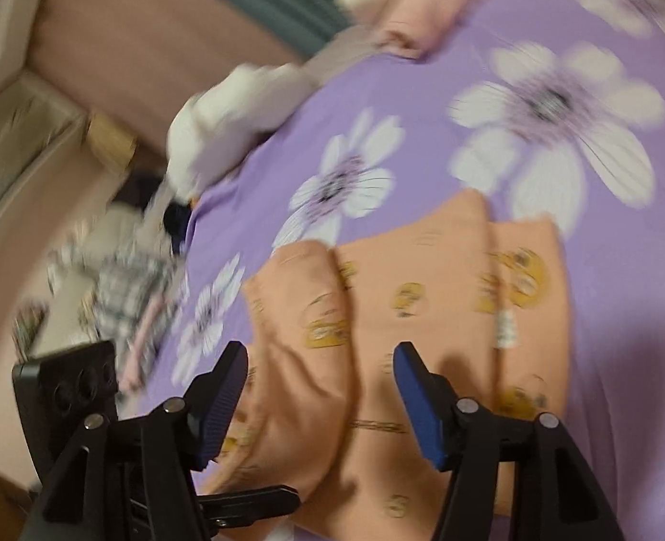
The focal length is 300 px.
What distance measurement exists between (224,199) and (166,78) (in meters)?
1.113

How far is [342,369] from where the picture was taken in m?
0.177

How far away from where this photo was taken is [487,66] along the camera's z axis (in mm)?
250

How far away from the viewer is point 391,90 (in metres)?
0.373

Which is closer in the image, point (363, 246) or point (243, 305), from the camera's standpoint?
point (363, 246)

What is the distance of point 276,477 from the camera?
0.121m

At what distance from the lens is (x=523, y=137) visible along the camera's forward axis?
0.614 feet

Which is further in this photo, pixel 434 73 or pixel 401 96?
pixel 401 96

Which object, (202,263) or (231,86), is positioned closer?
(231,86)

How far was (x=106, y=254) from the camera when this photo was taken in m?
1.147

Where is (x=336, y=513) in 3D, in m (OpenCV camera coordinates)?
(0.003, 0.138, 0.125)

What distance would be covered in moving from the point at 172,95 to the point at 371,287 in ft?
5.377

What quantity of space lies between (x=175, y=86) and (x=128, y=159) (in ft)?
1.795

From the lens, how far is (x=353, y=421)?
15.9 cm

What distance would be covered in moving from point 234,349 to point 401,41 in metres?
0.456

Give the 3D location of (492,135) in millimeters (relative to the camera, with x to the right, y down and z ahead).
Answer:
(144, -120, 215)

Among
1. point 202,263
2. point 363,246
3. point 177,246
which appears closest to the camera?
point 363,246

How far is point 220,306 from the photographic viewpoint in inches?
19.39

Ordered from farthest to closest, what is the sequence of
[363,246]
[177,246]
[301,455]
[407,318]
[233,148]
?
[177,246]
[233,148]
[363,246]
[407,318]
[301,455]

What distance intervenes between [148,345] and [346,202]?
2.126 ft

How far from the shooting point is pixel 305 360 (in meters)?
0.191

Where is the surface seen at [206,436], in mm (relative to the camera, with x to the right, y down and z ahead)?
(-34, 46, 66)

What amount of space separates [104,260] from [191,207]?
2.193 feet
